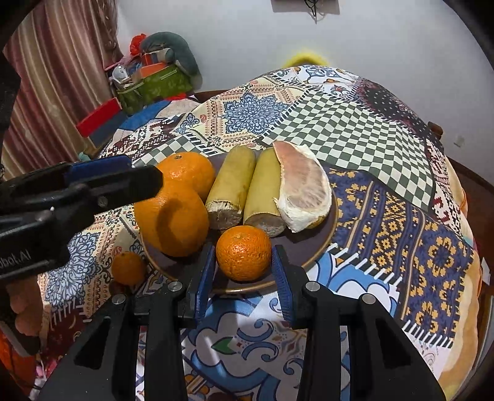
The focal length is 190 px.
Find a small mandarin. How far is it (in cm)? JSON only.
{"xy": [243, 252], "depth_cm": 10.6}
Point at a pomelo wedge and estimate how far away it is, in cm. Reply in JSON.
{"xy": [304, 191], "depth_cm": 14.7}
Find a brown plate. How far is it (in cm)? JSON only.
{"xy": [318, 246], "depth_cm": 13.0}
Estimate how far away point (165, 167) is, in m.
0.175
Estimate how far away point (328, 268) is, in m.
0.128
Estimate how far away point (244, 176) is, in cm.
18.5
